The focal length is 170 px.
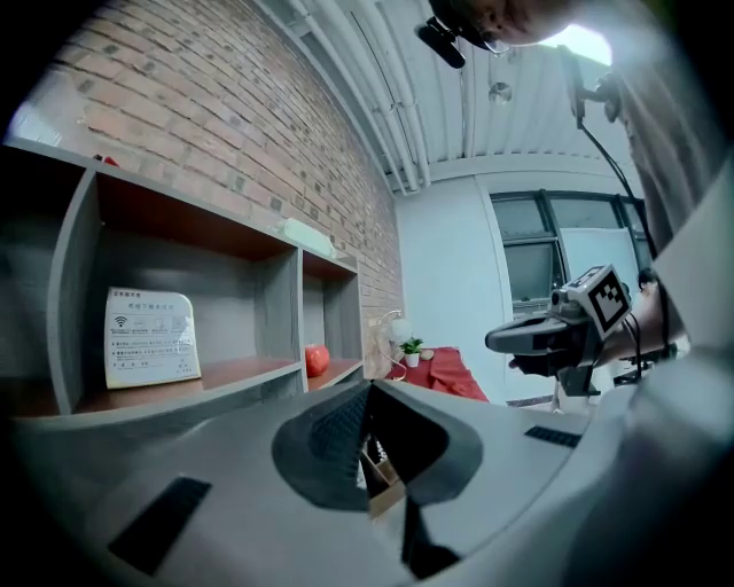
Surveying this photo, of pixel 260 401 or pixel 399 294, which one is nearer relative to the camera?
pixel 260 401

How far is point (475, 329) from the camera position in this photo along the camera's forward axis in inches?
62.72

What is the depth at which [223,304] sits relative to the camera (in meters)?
0.270

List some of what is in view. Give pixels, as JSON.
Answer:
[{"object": "box", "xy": [384, 483]}]

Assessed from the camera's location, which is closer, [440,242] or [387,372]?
[387,372]

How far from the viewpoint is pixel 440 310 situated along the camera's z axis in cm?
174.5

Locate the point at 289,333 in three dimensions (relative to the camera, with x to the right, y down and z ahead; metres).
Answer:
(-0.137, 0.067, 0.288)

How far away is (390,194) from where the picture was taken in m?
1.863

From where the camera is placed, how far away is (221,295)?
270 millimetres

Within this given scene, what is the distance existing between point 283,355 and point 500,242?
2.119 m

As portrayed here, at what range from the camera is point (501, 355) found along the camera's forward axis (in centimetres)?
146.2

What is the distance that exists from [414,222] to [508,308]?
1.401 metres

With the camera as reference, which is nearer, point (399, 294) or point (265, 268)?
point (265, 268)

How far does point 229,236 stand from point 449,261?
6.233ft

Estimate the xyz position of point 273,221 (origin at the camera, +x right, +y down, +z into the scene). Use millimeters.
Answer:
(-246, -195, 405)

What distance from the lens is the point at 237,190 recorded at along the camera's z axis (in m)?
0.304

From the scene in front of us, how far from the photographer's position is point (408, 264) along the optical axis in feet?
6.277

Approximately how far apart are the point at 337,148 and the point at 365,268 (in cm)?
67.8
